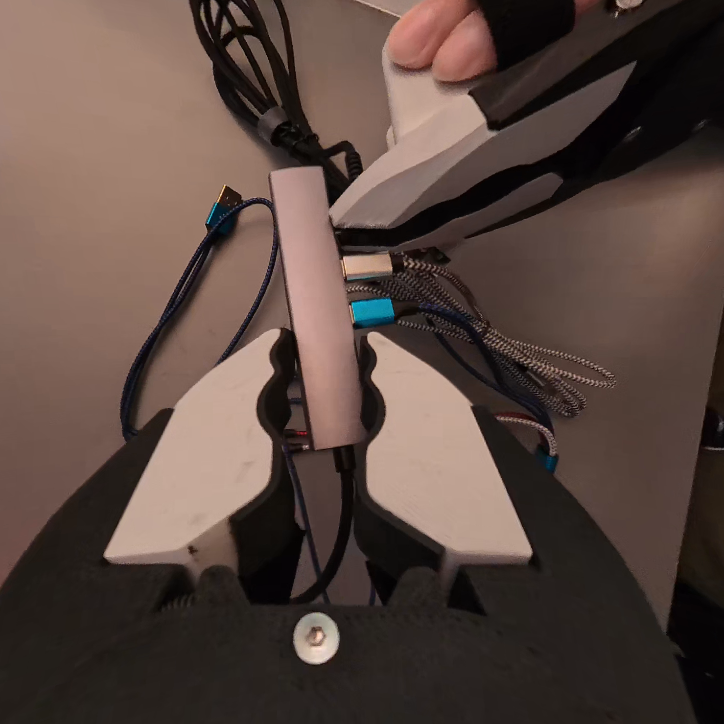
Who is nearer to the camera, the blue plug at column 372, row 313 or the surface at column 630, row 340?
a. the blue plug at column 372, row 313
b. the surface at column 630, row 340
a
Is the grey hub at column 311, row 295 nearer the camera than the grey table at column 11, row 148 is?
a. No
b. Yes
b
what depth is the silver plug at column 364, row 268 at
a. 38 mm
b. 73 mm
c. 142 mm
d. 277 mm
c
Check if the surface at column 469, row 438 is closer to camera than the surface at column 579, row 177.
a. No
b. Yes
b
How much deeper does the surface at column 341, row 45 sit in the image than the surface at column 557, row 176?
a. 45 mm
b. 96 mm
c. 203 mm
b
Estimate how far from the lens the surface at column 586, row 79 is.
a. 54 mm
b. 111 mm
b
